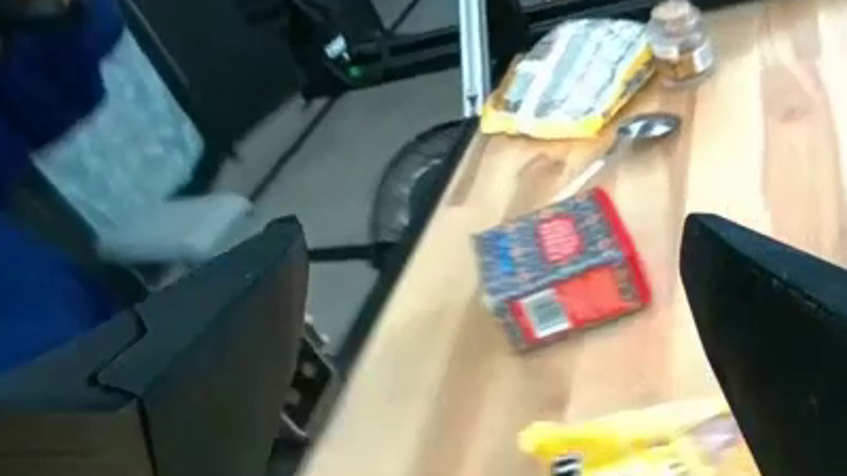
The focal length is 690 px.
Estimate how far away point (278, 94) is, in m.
3.528
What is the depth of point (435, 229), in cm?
50.7
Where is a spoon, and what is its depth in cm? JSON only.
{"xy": [649, 127], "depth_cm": 48.8}
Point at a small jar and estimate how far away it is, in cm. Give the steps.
Location: (682, 45)
Edge pixels: (669, 0), (690, 82)
Span in pixels = √((690 − 669)² + (82 − 0)²) = 85 px
Real span ≈ 6.4 cm
Depth = focal length × real span ÷ span in pixels = 690 × 6.4 ÷ 85 = 52.0 cm
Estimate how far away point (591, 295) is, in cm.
35.5
